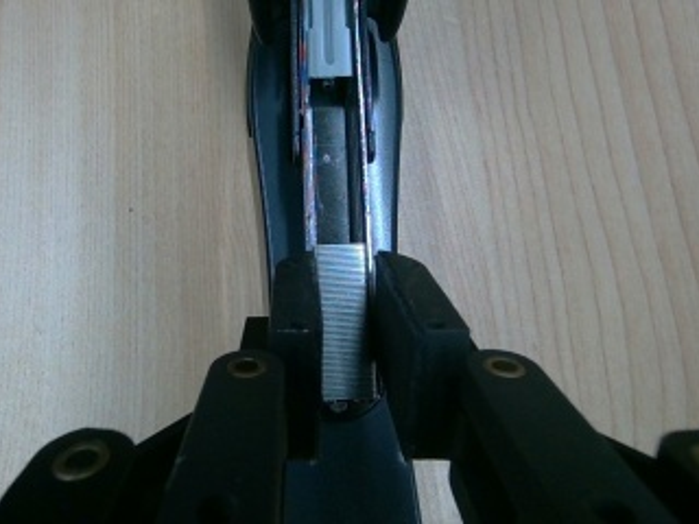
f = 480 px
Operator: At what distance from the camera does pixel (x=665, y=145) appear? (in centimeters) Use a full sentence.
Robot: Seen from the camera, pixel (x=665, y=145) lies at a depth of 17.9cm.
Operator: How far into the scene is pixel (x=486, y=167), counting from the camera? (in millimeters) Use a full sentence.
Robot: From the lens, pixel (x=486, y=167) is about 172mm away.
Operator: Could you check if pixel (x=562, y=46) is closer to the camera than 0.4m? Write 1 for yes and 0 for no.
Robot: 1
